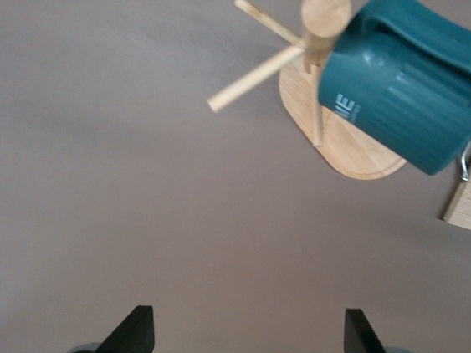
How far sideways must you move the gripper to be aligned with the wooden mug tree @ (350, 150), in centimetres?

right by 12.3 centimetres

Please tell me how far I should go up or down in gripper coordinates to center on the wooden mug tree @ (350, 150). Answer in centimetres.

up by 11.1 centimetres

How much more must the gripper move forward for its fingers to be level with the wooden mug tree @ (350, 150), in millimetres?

307 millimetres

